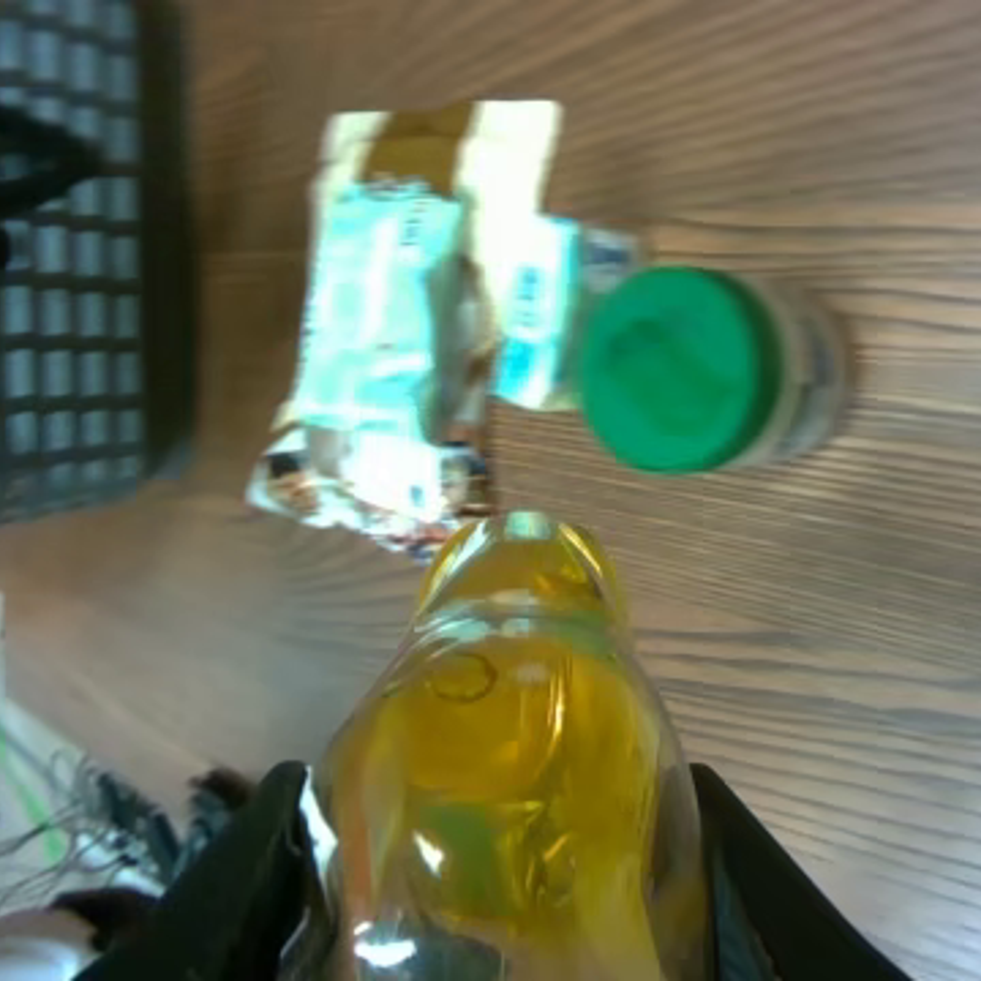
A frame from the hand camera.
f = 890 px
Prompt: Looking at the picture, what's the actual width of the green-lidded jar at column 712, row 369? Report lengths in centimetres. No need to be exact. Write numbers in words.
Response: Six centimetres.

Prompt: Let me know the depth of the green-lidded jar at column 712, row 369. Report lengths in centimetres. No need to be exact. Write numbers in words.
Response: Twenty-seven centimetres.

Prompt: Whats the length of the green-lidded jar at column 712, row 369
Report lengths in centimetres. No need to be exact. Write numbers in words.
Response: Nine centimetres.

